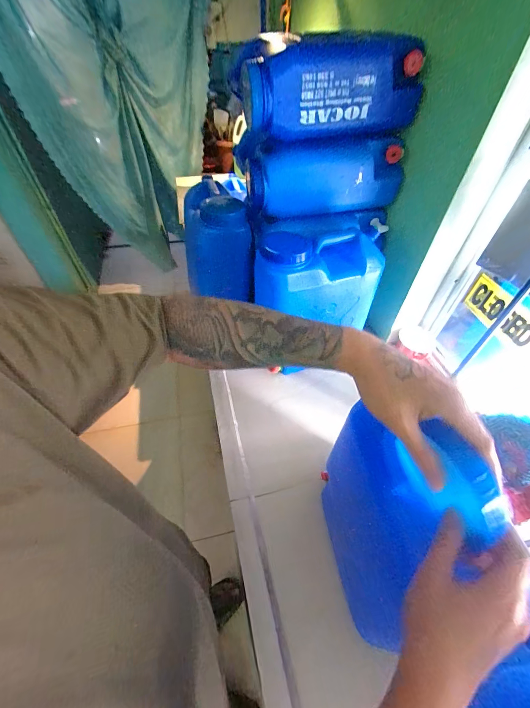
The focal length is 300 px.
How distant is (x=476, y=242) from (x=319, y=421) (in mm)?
640

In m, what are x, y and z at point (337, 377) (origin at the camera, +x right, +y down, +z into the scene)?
(0.229, 0.075, 0.960)

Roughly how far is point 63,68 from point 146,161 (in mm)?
413

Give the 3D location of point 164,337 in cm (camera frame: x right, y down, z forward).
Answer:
(-11.0, -1.8, 33.2)

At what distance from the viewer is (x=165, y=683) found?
0.259 metres

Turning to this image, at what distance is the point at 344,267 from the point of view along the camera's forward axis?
775 mm

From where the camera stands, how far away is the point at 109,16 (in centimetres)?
115.0

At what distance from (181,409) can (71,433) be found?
137.7 cm

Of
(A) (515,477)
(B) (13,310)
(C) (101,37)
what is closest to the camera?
(B) (13,310)

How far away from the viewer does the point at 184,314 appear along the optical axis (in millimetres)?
327

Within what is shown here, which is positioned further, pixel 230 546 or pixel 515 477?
pixel 230 546

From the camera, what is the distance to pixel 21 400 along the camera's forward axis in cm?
21.6

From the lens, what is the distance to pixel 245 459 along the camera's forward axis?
0.807 meters

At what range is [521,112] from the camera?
1.950 feet

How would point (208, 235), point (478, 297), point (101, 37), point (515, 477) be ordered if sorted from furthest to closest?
point (101, 37) > point (208, 235) > point (478, 297) > point (515, 477)

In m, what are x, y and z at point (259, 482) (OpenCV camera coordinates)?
(-0.015, 0.327, 0.772)

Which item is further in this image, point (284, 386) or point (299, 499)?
point (284, 386)

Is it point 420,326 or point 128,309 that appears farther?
point 420,326

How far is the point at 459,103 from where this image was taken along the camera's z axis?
2.482 ft

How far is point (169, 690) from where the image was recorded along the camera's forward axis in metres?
0.261

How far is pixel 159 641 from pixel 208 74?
2036 mm

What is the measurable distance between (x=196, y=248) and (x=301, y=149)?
453mm

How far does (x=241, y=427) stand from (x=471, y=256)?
0.789 metres
